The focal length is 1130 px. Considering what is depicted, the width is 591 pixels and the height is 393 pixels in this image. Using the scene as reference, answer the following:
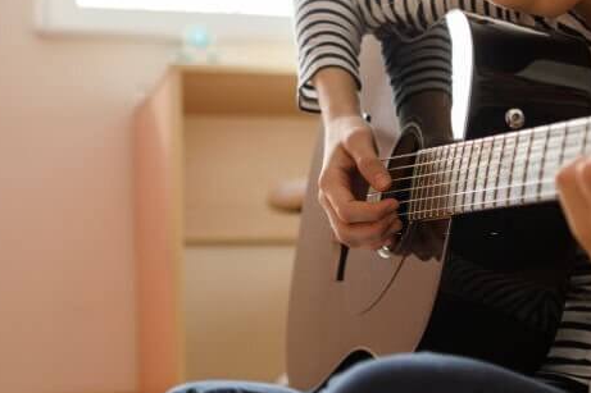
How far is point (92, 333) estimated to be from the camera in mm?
2512

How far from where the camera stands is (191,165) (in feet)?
8.55

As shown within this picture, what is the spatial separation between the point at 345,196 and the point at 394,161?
0.21 feet

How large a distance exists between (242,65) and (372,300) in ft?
4.34

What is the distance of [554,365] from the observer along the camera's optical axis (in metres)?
0.91

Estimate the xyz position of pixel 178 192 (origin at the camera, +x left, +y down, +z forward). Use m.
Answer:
(0.22, -0.01, 2.14)

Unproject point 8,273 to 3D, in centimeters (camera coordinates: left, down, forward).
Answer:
(61, 16, 248)

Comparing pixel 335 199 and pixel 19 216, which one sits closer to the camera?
pixel 335 199

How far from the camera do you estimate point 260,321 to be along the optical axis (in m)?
2.62

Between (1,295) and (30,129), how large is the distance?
0.36 meters

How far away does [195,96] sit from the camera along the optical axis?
245cm

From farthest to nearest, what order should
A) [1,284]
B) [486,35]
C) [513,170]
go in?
[1,284], [486,35], [513,170]

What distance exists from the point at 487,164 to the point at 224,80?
153cm

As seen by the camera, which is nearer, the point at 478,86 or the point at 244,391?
the point at 478,86

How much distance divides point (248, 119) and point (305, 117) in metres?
0.14

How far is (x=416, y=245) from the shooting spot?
97 cm

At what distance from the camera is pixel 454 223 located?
90cm

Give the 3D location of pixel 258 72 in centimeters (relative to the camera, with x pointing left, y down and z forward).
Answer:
(7, -25, 229)

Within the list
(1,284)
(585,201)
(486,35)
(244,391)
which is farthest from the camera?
(1,284)

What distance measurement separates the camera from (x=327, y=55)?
4.02 ft

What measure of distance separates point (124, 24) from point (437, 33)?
1636mm

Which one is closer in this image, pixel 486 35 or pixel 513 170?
pixel 513 170

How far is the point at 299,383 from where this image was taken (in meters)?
1.26
